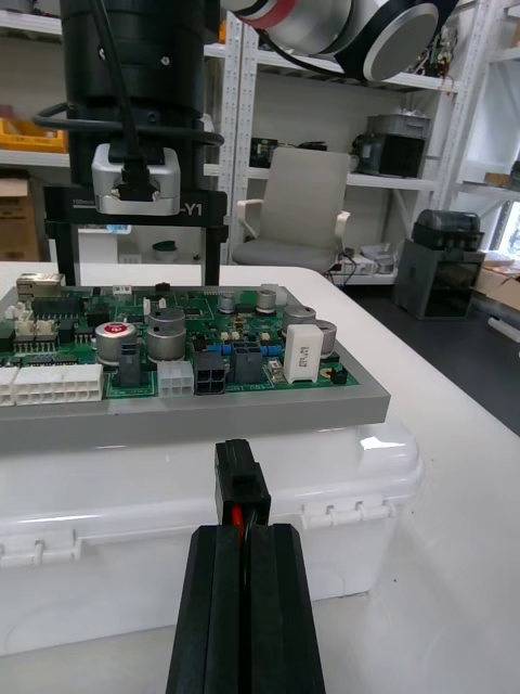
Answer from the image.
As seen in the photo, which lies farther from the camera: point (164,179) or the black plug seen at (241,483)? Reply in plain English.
That's point (164,179).
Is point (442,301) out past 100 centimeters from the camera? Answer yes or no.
Yes.
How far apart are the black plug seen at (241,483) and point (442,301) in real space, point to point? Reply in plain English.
That's roughly 290.3 centimeters.
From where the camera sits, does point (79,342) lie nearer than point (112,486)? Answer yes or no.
No.
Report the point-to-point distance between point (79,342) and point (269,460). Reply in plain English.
Just about 11.3 centimeters.
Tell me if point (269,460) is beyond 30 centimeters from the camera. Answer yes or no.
No.
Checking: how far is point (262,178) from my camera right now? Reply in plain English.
Somewhere near 253.1 centimeters.
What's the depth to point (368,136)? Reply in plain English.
Around 272.4 centimeters.
